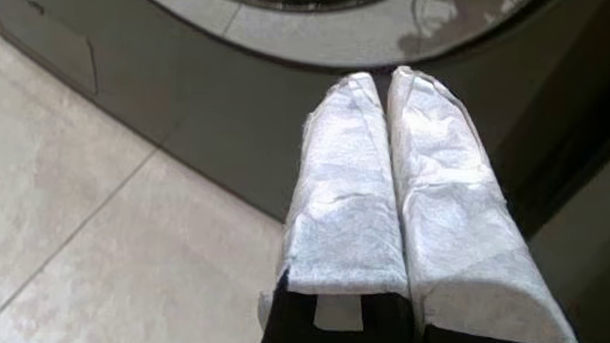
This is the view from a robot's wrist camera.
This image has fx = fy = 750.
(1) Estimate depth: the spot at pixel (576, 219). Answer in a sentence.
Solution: The estimated depth of the spot at pixel (576, 219) from the camera is 620 millimetres.
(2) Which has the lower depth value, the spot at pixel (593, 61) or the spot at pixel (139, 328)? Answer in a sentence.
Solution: Between the spot at pixel (593, 61) and the spot at pixel (139, 328), the one closer to the camera is the spot at pixel (593, 61).
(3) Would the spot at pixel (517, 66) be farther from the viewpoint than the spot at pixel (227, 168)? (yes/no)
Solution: No
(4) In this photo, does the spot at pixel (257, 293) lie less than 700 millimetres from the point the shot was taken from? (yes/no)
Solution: No
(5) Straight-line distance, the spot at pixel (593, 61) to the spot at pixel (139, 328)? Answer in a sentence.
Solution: The segment joining the spot at pixel (593, 61) and the spot at pixel (139, 328) has a length of 574 millimetres.
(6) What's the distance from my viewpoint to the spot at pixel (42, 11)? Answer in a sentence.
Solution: The distance from the camera to the spot at pixel (42, 11) is 857 millimetres.
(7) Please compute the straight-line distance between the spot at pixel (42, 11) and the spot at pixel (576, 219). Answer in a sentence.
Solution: From the spot at pixel (42, 11) to the spot at pixel (576, 219) it is 618 millimetres.
